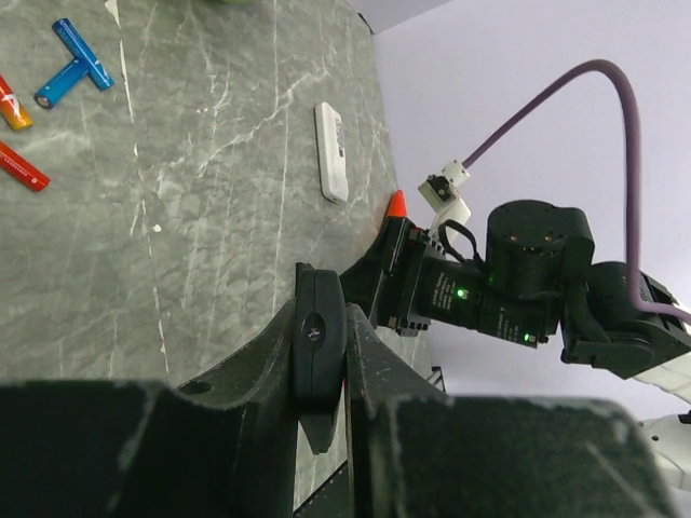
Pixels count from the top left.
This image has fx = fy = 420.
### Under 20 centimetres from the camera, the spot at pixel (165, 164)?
no

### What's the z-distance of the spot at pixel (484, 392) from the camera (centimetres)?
81 centimetres

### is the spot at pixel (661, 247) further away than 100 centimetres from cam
no

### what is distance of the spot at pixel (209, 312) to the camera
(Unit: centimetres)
33 centimetres

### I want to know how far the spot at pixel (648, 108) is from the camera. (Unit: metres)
0.68 metres

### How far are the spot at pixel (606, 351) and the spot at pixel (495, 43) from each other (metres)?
0.68 metres

